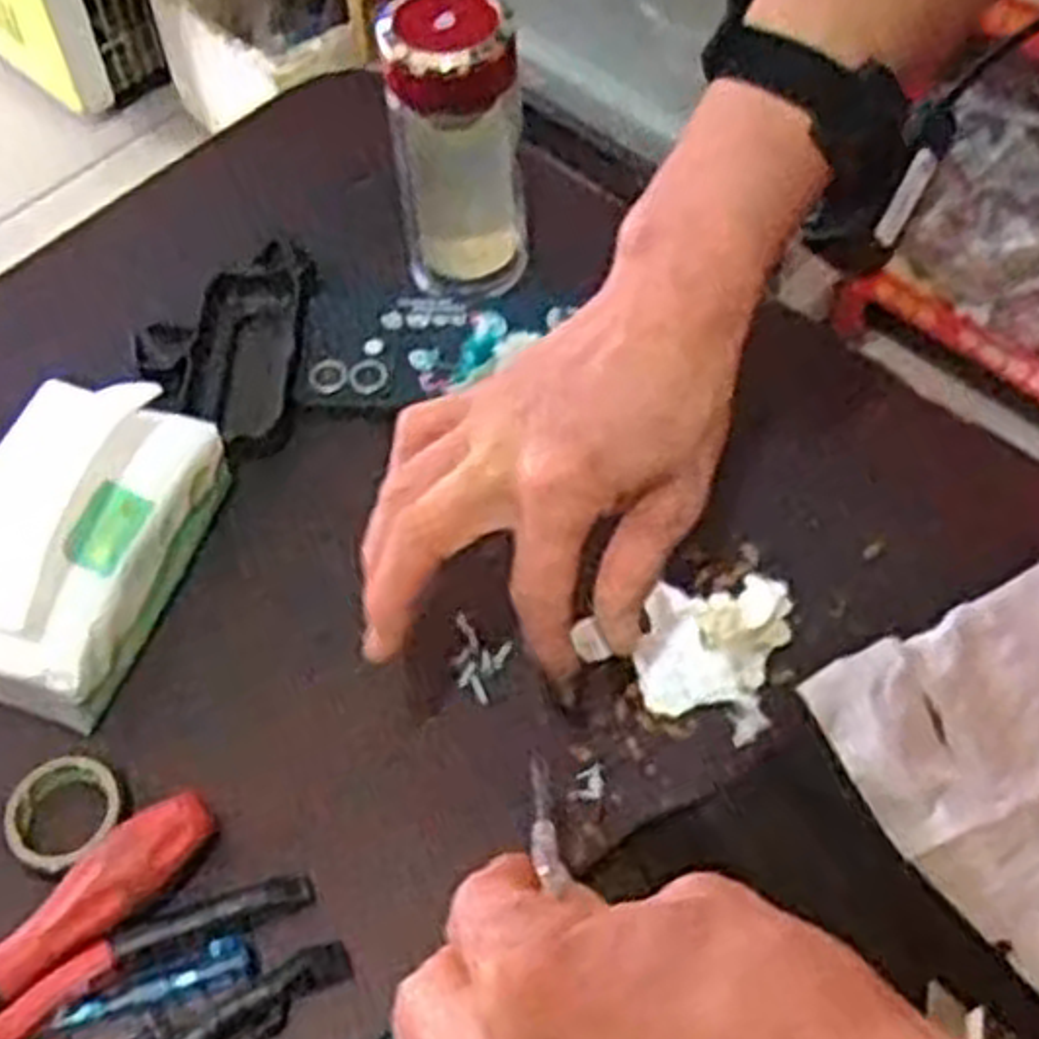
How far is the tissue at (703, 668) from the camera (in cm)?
58.4
